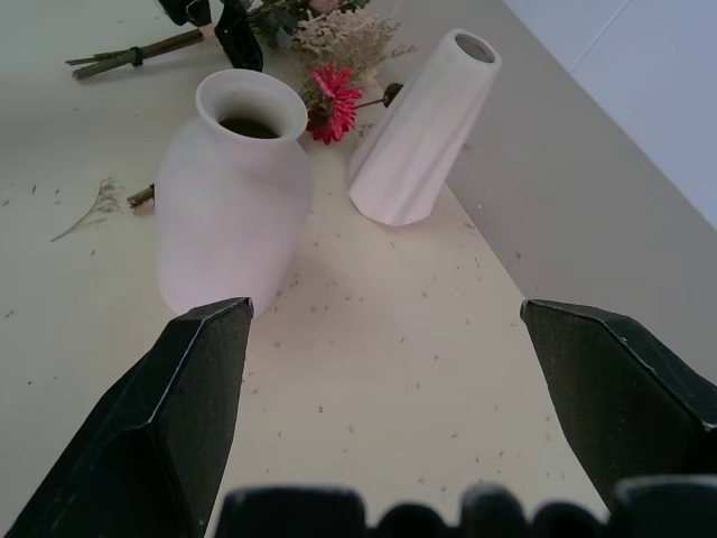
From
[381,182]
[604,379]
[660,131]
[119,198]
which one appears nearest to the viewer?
[604,379]

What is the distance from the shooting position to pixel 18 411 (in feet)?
0.72

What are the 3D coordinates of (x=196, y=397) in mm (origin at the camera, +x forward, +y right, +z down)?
(70, -25, 21)

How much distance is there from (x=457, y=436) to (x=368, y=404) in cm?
6.9

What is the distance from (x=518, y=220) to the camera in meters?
0.47

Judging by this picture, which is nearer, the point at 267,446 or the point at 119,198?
the point at 267,446

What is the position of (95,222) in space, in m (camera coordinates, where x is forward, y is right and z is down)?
(0.288, -0.169, -0.030)

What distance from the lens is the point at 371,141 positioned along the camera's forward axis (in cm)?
34.8

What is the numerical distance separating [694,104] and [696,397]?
66.4cm

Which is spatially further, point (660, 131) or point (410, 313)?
point (660, 131)

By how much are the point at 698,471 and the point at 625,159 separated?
709 mm

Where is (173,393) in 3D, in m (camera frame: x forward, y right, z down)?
(0.063, -0.026, 0.018)

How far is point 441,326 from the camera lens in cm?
35.2

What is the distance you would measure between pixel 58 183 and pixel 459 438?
32.3 cm

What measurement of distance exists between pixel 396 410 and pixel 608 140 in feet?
1.92

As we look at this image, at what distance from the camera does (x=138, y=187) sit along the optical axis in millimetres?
314

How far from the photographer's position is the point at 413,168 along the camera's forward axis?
33.4 centimetres

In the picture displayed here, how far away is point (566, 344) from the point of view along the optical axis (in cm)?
8.6

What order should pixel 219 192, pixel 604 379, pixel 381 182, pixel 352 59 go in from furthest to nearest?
1. pixel 352 59
2. pixel 381 182
3. pixel 219 192
4. pixel 604 379

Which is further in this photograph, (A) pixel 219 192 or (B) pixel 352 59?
(B) pixel 352 59

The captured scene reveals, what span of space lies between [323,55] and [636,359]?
17.02 inches

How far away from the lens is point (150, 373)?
2.55 inches

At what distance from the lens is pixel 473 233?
0.43m
